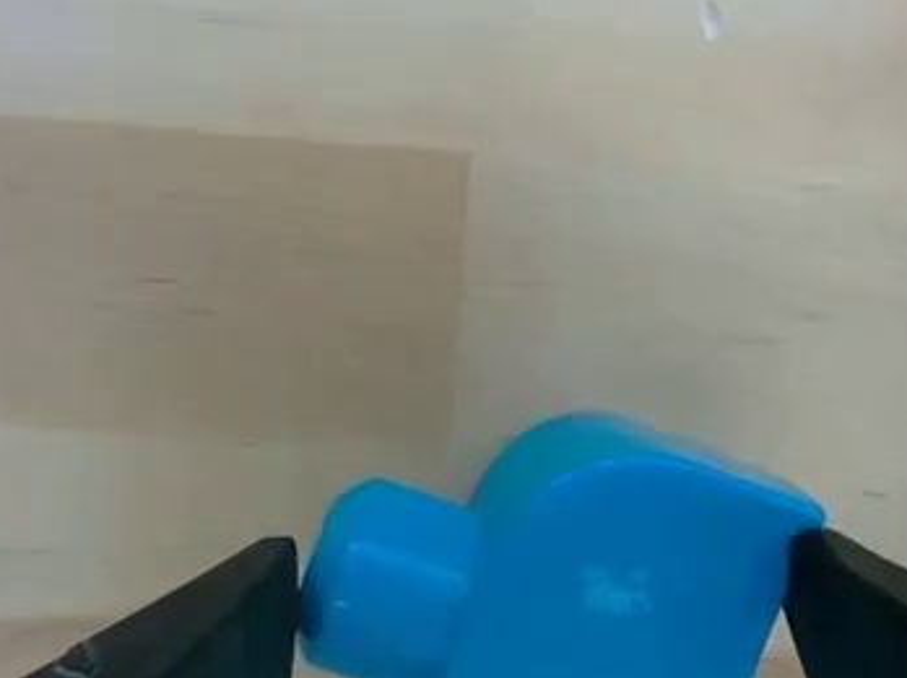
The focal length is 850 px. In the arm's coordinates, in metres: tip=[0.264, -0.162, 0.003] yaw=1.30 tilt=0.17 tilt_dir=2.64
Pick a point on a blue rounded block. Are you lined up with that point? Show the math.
Blue rounded block: at (573, 648)
Spot straight below the gripper: (568, 579)
Gap right in the image: about 0.000 m
Gap up in the image: about -0.008 m
Image right, in the arm's axes = (cos(yaw), sin(yaw)) = (cos(1.30), sin(1.30)) = (0.267, 0.964)
Image up, in the arm's axes = (-sin(yaw), cos(yaw)) = (-0.964, 0.267)
Move = gap right * image right + gap up * image up = 0.000 * (0.267, 0.964) + (-0.008) * (-0.964, 0.267) = (0.008, -0.002) m
Target = tip + move = (0.264, -0.162) + (0.008, -0.002) = (0.272, -0.164) m
Length of the move = sqrt(0.008^2 + (-0.002)^2) = 0.008 m
Lined up (within 0.02 m)? 0.008 < 0.02, so yes
